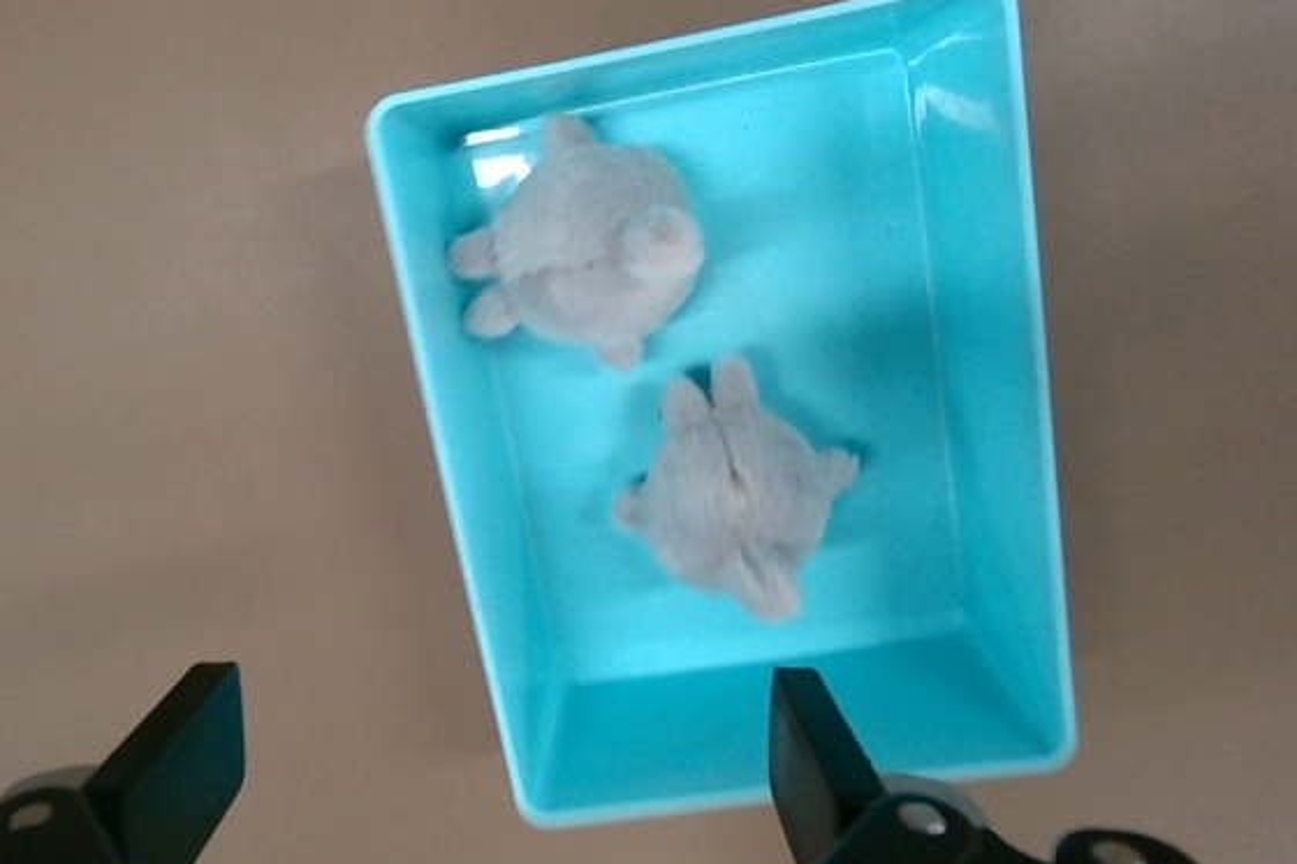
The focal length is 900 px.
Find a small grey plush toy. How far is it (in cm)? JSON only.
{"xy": [737, 492], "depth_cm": 40.3}
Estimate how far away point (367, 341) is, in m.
0.466
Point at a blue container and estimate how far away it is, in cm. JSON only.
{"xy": [846, 140], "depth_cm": 42.7}
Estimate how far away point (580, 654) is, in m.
0.495
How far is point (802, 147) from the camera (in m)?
0.429
